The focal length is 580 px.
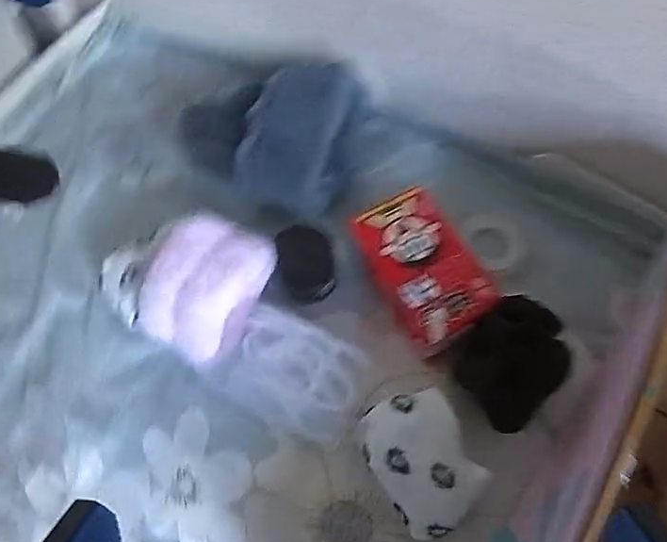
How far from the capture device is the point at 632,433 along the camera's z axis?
183 millimetres

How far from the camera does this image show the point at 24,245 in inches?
13.69

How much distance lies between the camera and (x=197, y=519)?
0.265 metres

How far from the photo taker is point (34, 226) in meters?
0.353

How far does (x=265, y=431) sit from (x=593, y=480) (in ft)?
0.541

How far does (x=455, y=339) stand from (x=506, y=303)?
3.3cm

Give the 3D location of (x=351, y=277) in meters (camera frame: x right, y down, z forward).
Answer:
(0.010, 0.004, 0.329)

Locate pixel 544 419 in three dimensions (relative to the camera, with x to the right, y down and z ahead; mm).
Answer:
(112, 77, 285)

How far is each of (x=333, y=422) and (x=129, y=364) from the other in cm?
11.8

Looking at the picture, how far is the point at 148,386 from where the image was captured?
29.8 cm

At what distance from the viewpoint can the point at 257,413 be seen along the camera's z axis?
291 millimetres

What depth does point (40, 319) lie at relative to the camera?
32.2cm

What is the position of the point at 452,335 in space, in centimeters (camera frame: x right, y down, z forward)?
(6.1, 3.2, 29.1)

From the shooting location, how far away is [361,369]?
0.302 m

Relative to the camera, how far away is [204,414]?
11.45 inches
